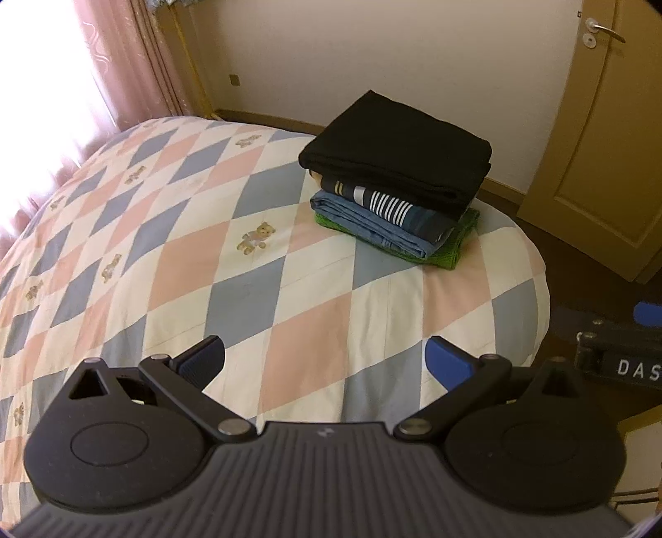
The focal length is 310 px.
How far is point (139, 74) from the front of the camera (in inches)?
49.64

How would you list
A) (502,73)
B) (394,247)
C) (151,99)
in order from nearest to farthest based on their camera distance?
(394,247)
(502,73)
(151,99)

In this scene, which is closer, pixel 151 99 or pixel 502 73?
pixel 502 73

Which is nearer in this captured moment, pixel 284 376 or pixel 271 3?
pixel 284 376

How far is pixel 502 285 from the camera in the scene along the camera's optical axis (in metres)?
0.48

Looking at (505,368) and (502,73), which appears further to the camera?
(502,73)

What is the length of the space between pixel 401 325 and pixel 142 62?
181.5cm

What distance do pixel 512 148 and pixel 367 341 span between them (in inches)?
50.81

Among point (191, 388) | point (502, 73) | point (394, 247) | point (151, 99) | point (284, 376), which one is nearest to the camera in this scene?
point (191, 388)

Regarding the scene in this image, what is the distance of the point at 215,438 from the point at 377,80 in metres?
1.64

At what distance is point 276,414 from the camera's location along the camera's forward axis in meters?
0.39

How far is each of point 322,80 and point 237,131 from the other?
37.45 inches

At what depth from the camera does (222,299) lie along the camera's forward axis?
1.670 ft

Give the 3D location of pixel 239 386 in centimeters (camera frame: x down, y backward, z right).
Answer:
(16.3, -39.9, -12.2)

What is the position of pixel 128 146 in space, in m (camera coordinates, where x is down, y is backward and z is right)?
(-0.428, -0.865, -0.696)

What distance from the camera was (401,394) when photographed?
415 mm

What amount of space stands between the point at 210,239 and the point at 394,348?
0.39m

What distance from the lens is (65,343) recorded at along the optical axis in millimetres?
448

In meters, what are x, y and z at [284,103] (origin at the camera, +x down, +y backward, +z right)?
(-1.043, -1.763, -0.270)

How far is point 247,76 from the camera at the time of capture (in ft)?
5.55

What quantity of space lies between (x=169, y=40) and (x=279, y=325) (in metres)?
1.78

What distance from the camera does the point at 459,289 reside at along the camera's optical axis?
1.633ft

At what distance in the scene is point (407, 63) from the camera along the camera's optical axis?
118.7cm
